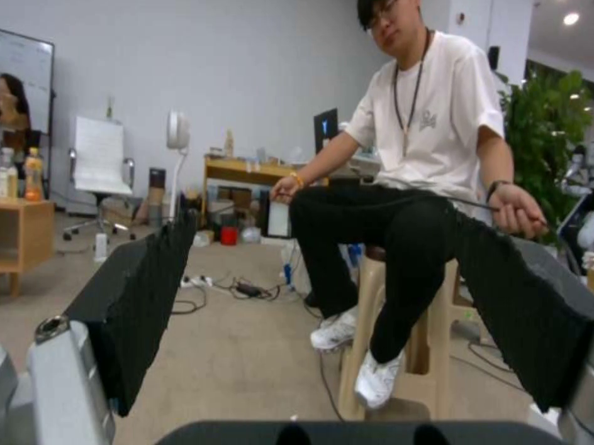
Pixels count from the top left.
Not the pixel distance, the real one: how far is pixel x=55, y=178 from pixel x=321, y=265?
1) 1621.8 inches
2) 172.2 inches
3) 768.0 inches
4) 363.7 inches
2
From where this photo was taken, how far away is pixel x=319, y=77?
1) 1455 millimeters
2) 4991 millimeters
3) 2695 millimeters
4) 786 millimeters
2
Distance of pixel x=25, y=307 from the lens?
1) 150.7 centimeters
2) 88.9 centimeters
1
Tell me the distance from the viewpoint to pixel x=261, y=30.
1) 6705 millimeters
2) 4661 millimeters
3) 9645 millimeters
2
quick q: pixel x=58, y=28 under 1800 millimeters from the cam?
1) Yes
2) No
2
